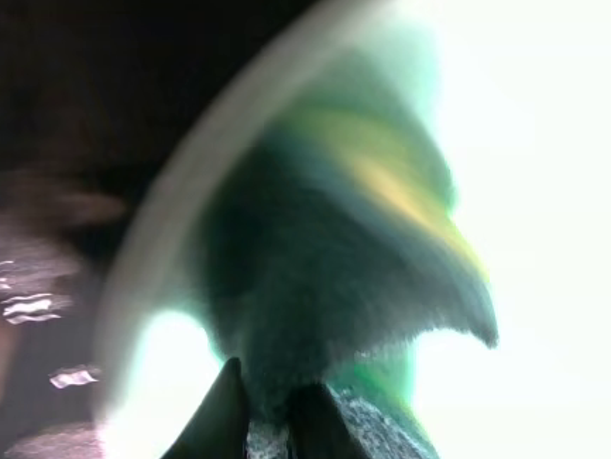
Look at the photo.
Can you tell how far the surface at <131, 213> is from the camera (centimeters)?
about 8.2 cm
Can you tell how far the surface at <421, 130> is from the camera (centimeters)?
about 9.4 cm
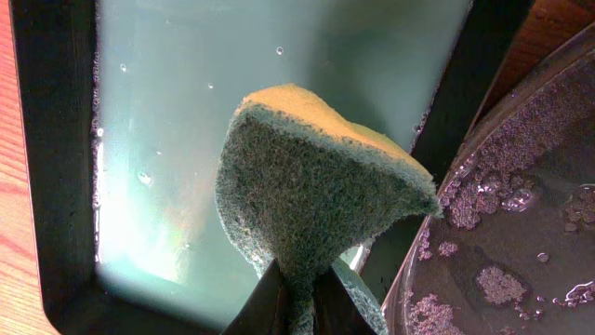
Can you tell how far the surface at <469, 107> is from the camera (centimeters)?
about 12.3 cm
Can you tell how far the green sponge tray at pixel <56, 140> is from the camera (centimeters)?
about 15.9 cm
